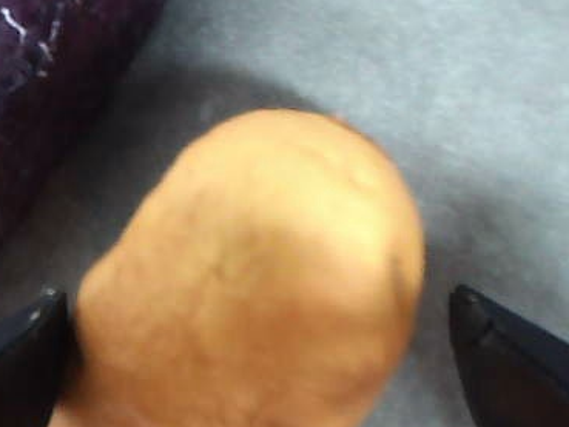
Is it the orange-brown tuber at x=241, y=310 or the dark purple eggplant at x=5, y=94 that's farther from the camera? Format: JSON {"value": "dark purple eggplant"}
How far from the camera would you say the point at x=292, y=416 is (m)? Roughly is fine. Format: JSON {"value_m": 0.11}
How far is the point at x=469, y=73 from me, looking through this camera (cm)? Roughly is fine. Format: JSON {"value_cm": 17}
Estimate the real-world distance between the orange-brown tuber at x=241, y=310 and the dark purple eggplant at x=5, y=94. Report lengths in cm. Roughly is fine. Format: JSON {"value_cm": 9}
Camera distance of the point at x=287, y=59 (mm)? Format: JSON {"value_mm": 179}
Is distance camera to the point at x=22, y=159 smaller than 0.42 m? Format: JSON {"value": true}
